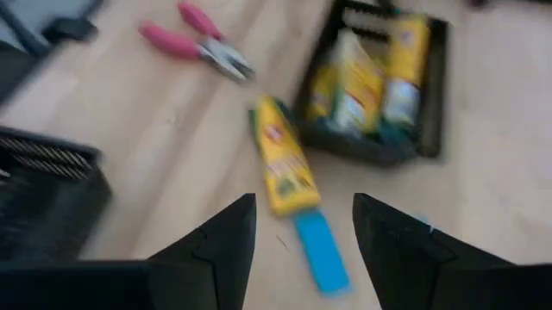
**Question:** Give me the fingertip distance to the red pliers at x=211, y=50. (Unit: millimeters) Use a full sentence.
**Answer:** The gap from the gripper tips to the red pliers at x=211, y=50 is around 221 mm.

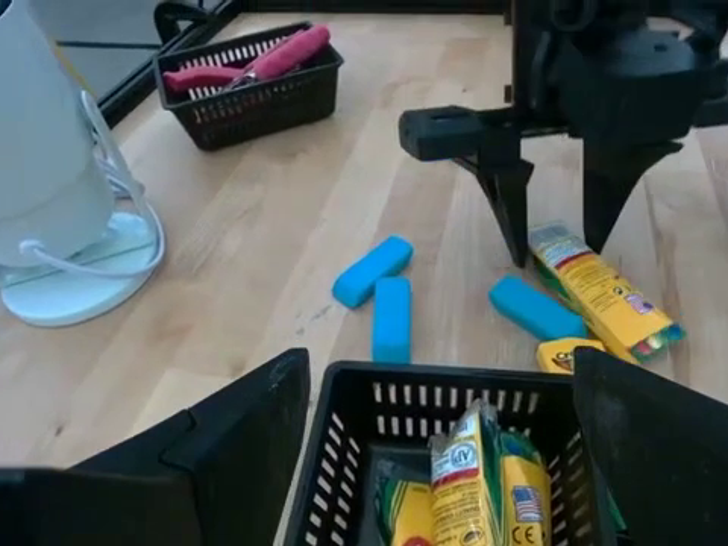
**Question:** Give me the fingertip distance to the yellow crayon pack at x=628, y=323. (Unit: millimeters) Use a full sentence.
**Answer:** The gap from the gripper tips to the yellow crayon pack at x=628, y=323 is around 206 mm.

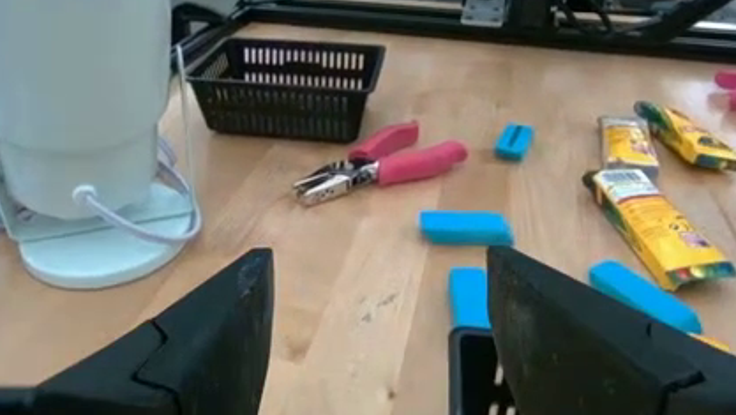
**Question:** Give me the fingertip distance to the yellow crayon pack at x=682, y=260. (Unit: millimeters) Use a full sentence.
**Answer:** The gap from the gripper tips to the yellow crayon pack at x=682, y=260 is around 290 mm.

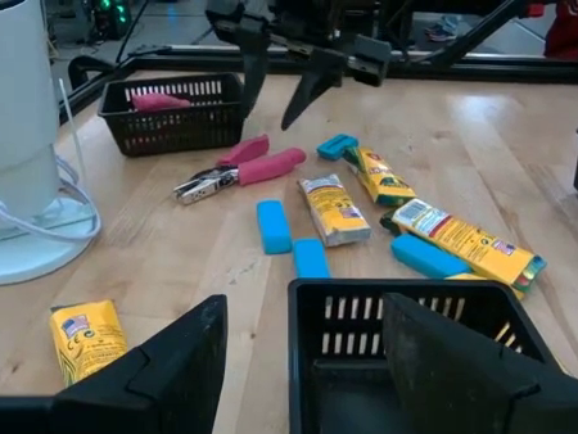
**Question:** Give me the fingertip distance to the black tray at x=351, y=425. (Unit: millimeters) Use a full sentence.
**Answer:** The gap from the gripper tips to the black tray at x=351, y=425 is around 136 mm.

